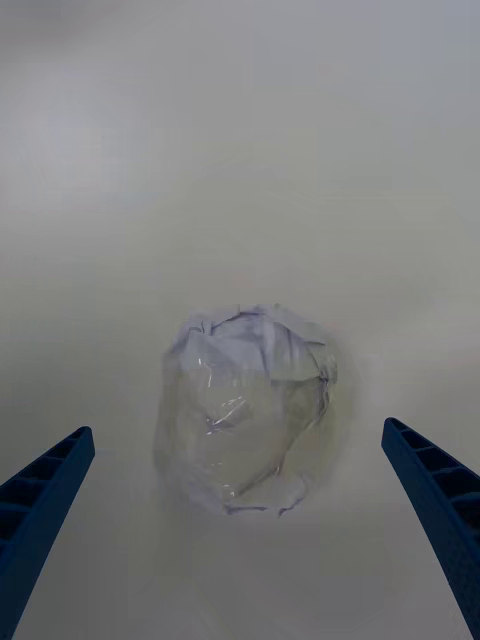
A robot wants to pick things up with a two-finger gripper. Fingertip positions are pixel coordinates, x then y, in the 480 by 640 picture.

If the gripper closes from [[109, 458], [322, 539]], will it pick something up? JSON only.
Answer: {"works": false, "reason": "slips"}

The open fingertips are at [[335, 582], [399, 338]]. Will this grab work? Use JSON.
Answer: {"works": false, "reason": "misses"}

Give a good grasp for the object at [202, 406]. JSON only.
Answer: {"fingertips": [[202, 525], [279, 301]]}

